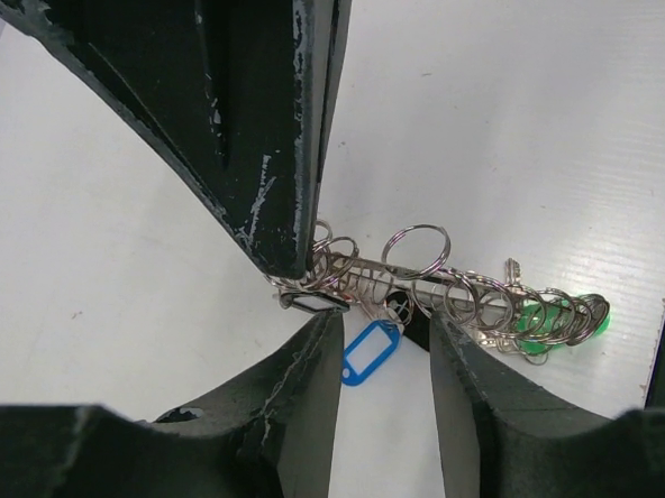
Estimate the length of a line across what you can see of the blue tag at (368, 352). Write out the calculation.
Real size ~ 2.3 cm
Edge pixels: (355, 339), (380, 364)
Size in the image = sqrt((380 - 355)**2 + (364 - 339)**2) = 35 px
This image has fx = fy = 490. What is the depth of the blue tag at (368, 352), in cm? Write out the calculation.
Depth = focal length * real size / size in the image = 490 * 2.3 / 35 = 32.2 cm
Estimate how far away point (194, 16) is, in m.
0.105
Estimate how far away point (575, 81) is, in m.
0.296
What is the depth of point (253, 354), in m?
0.333
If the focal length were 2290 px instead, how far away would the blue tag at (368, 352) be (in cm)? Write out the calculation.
Depth = focal length * real size / size in the image = 2290 * 2.3 / 35 = 150.5 cm
